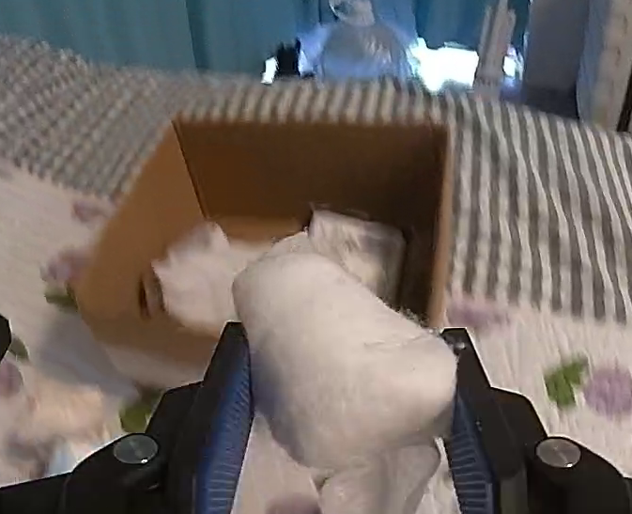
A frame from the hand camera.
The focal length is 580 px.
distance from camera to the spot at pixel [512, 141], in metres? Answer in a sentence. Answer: In camera coordinates, the spot at pixel [512, 141] has a depth of 0.54 metres.
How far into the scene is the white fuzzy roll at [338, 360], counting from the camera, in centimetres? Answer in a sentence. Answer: The z-distance from the camera to the white fuzzy roll at [338, 360] is 10 centimetres.
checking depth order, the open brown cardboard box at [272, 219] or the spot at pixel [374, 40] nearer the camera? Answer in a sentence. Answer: Between the open brown cardboard box at [272, 219] and the spot at pixel [374, 40], the one that comes first in depth is the open brown cardboard box at [272, 219].
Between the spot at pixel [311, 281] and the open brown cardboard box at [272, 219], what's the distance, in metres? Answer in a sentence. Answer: distance from the spot at pixel [311, 281] to the open brown cardboard box at [272, 219] is roughly 0.39 metres
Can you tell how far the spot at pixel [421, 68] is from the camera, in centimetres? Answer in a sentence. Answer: The camera is separated from the spot at pixel [421, 68] by 207 centimetres.
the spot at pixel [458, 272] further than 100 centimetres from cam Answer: No
